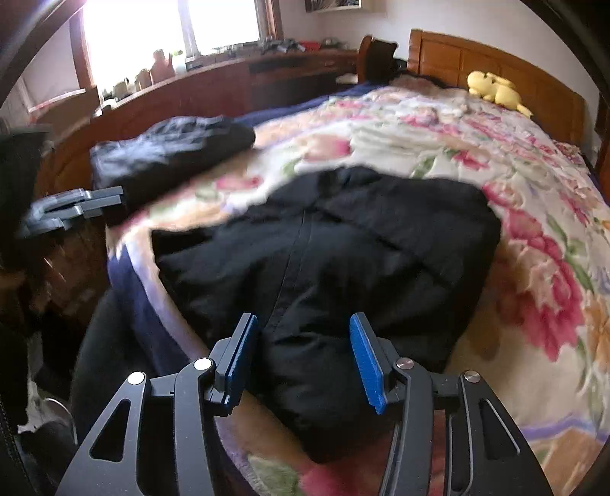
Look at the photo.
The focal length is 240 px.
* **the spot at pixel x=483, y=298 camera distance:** 22 cm
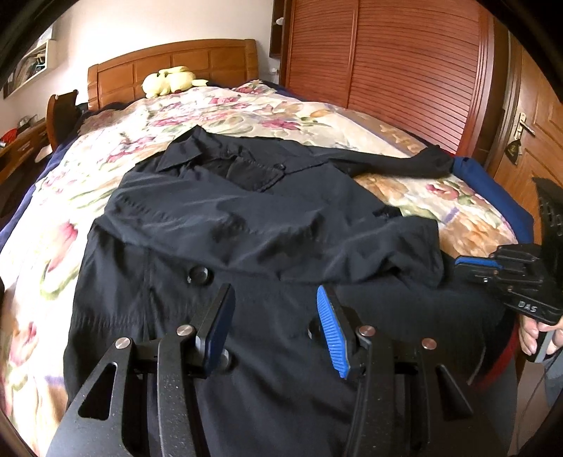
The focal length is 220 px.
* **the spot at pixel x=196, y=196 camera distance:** 32 cm
